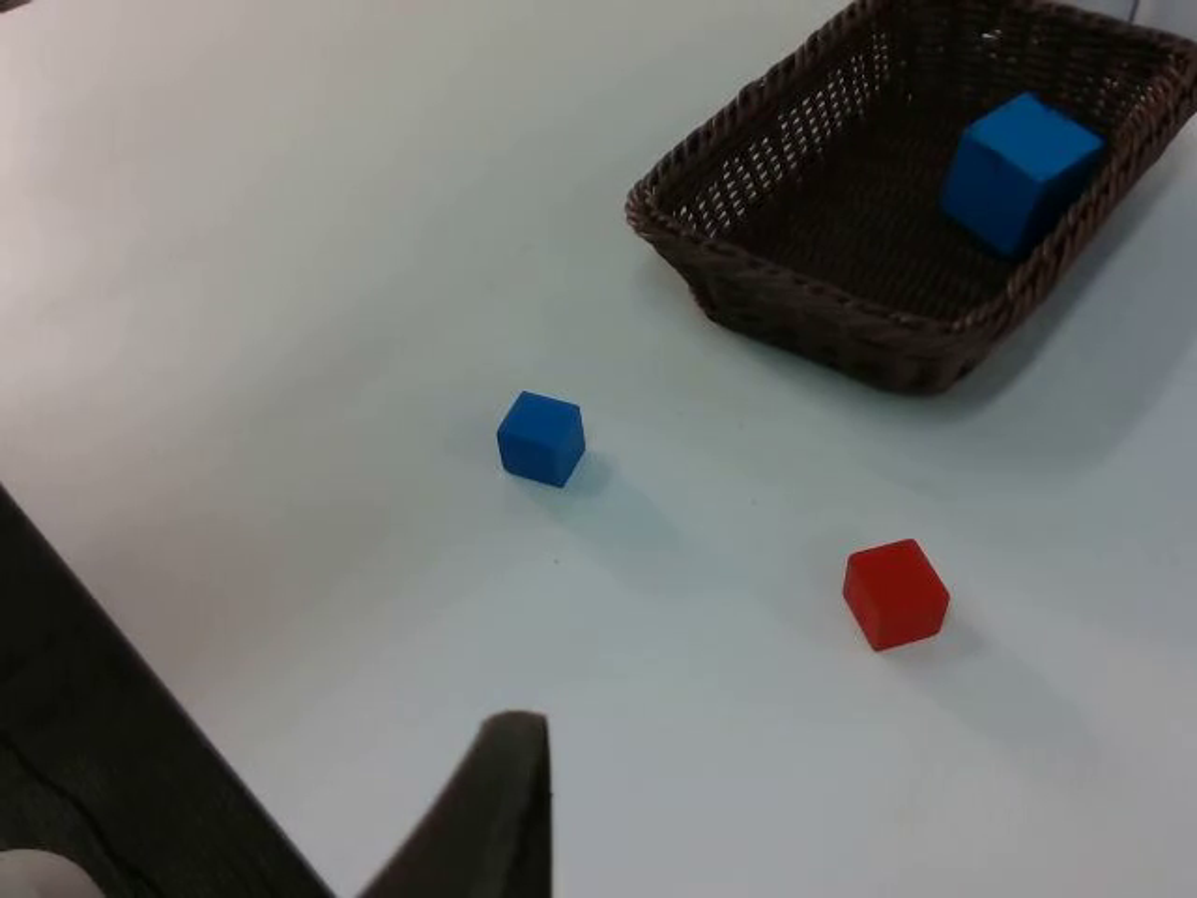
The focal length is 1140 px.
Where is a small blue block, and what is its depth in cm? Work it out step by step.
Location: (539, 440)
Edges: (531, 479), (552, 398)
Size in pixels = sqrt((552 - 531)^2 + (479 - 398)^2) = 84 px
Real size ≈ 3.8 cm
Distance = focal length * real size / size in pixels = 1140 * 3.8 / 84 = 51.6 cm
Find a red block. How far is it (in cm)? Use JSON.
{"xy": [896, 592], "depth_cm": 44.0}
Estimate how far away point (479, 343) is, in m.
0.581
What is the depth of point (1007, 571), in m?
0.475
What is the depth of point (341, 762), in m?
0.432
